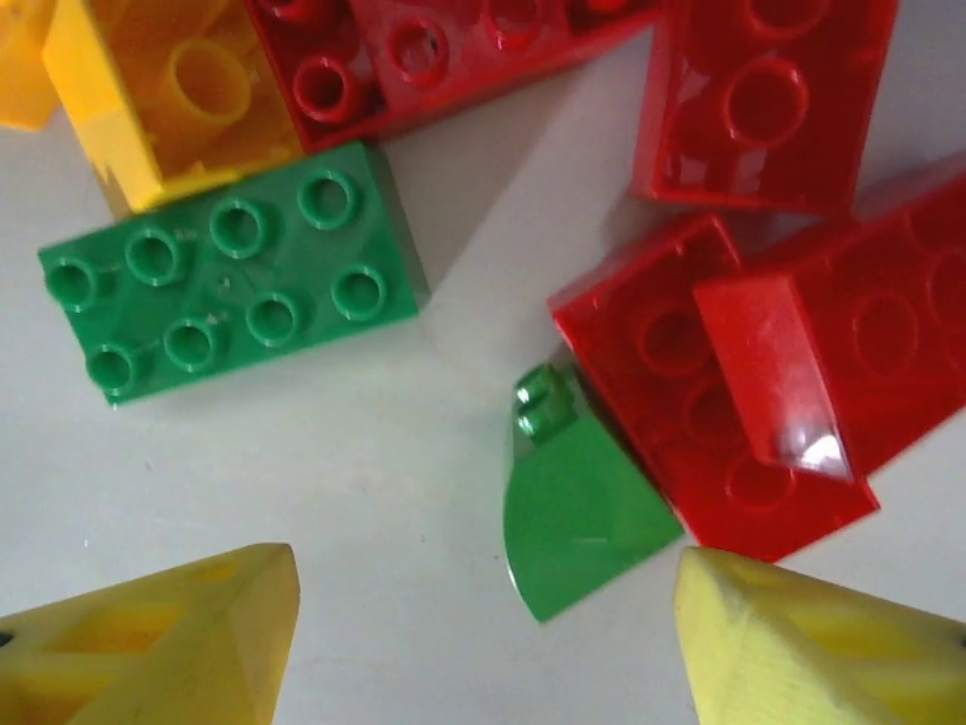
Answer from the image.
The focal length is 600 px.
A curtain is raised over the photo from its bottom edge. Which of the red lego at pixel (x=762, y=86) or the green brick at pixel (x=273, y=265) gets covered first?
the green brick

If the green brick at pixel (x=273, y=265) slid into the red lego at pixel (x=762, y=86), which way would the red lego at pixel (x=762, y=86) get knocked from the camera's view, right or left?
right

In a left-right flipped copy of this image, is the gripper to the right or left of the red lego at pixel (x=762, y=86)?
right

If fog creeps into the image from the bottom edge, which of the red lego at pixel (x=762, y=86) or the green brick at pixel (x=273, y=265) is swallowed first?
the green brick

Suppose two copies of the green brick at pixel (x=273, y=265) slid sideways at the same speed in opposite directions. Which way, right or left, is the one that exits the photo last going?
right

